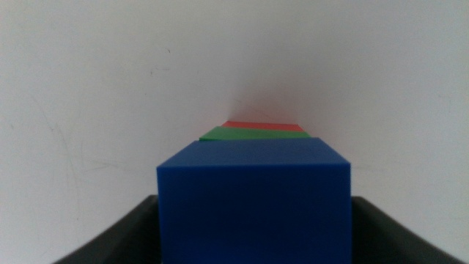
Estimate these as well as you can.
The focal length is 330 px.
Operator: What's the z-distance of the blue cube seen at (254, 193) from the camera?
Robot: Approx. 0.089 m.
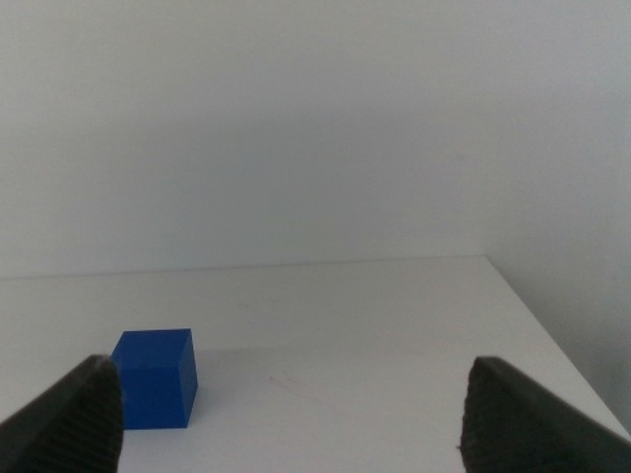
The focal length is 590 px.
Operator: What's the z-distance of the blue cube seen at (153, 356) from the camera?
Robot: Approx. 0.405 m.
